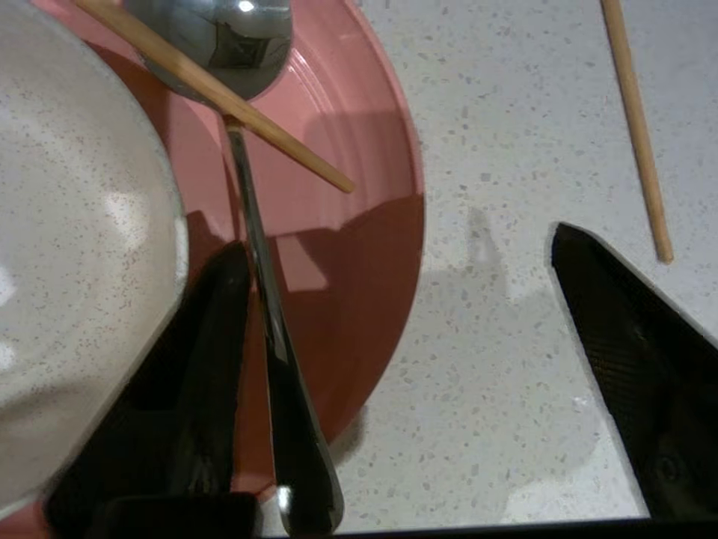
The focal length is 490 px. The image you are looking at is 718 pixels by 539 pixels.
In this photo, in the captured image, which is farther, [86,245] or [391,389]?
[391,389]

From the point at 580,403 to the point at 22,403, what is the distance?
0.224 metres

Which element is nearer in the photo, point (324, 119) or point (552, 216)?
point (324, 119)

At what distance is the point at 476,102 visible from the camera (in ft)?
0.709

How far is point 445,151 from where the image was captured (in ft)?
0.682

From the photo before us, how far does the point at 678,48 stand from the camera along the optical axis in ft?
0.883

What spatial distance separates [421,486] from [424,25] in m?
0.192

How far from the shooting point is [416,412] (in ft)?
0.646

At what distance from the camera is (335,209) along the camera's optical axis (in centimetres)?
17.3

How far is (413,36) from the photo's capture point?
0.205 m

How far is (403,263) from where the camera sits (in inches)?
6.66

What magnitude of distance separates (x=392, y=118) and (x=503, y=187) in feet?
0.245

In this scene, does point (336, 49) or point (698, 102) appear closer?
point (336, 49)

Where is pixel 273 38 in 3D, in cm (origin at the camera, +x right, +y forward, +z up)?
(-2.8, 15.8, 7.4)

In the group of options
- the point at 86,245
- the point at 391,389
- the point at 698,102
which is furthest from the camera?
the point at 698,102

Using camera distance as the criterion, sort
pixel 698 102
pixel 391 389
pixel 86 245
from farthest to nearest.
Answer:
pixel 698 102 > pixel 391 389 > pixel 86 245

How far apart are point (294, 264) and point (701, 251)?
245 millimetres

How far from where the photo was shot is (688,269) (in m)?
0.272

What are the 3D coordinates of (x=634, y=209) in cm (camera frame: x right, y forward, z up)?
(14.5, 25.5, 3.2)

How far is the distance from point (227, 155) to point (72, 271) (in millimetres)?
61

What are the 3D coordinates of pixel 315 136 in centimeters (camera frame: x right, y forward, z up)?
(-1.6, 17.6, 4.8)

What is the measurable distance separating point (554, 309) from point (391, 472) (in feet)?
0.349

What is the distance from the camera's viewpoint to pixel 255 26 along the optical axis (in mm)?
153
